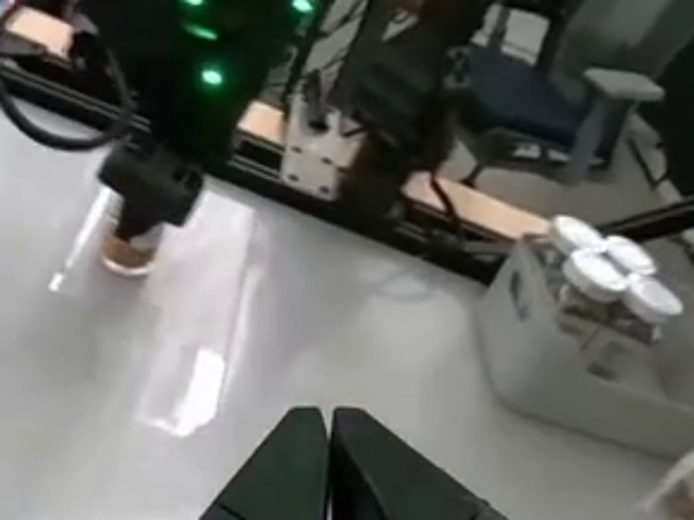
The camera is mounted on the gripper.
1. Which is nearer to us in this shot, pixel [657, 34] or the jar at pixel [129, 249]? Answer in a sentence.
Pixel [657, 34] and the jar at pixel [129, 249] differ in depth, and the closer of them is the jar at pixel [129, 249].
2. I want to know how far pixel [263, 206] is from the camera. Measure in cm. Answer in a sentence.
The distance from the camera to pixel [263, 206] is 67.4 centimetres.
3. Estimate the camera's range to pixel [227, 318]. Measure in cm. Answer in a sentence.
In this image, the depth of pixel [227, 318] is roughly 54.1 centimetres.
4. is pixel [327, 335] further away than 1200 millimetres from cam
no
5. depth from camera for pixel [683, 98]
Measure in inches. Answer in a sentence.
Along the camera's viewing axis, pixel [683, 98] is 122.2 inches out.
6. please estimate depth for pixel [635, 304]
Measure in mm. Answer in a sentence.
Pixel [635, 304] lies at roughly 590 millimetres from the camera.
